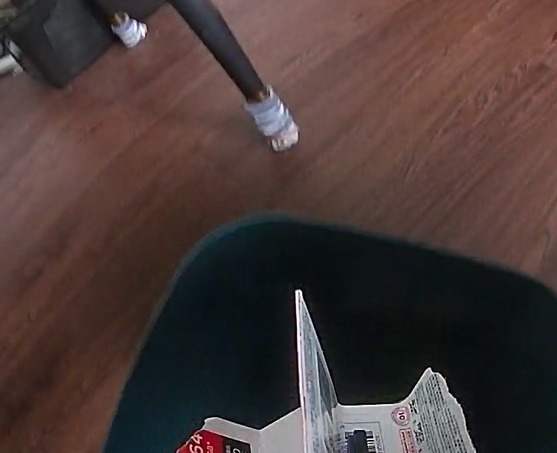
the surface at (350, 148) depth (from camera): 64.2 centimeters
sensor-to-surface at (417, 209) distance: 56.6 centimeters
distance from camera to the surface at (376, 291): 28.3 centimeters
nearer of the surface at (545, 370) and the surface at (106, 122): The surface at (545, 370)
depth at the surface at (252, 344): 33.3 centimeters
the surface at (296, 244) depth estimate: 26.5 centimeters
